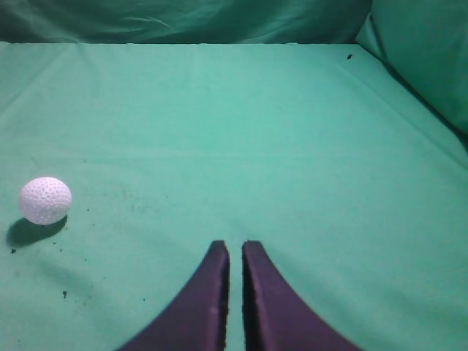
For alignment with the ball at (x=44, y=199), is a left correction of the hand required? Answer: Yes
From the camera, how far is the ball at (x=44, y=199)? Answer in cm. Answer: 28.9
